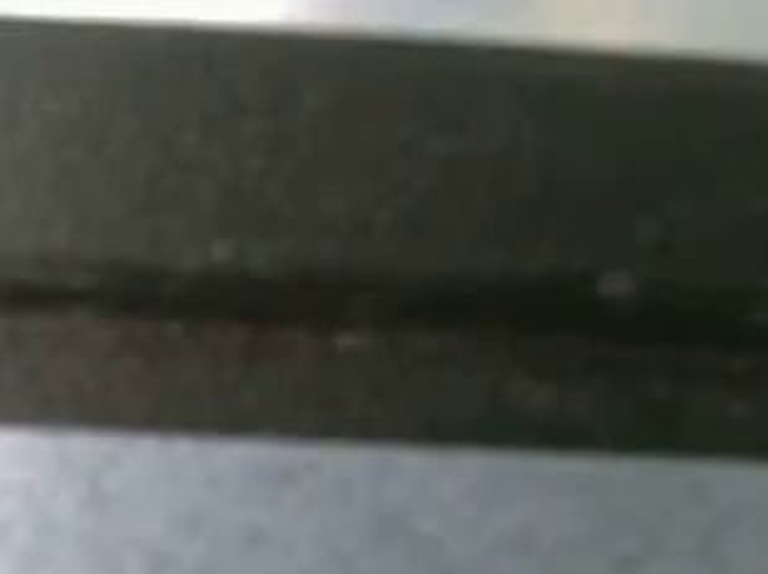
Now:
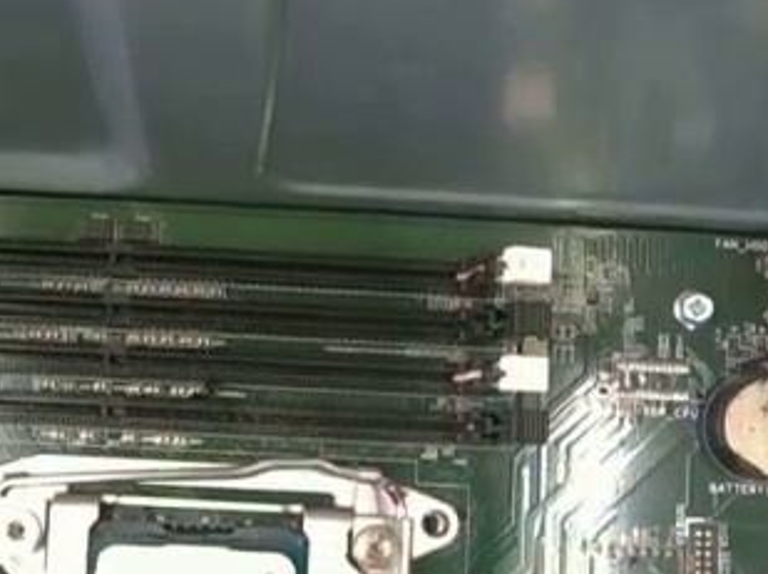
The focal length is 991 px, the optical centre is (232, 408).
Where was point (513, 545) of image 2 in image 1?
out of view
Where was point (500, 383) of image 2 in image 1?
out of view
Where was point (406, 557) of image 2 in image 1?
out of view
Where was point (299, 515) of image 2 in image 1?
out of view
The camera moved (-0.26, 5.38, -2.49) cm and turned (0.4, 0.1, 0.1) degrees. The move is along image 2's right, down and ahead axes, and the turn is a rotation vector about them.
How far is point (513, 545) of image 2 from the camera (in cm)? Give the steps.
Same point in image 1: out of view, so can't triangulate
Estimated depth ≈ 19.7 cm
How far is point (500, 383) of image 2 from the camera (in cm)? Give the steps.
Same point in image 1: out of view, so can't triangulate
Estimated depth ≈ 18.6 cm
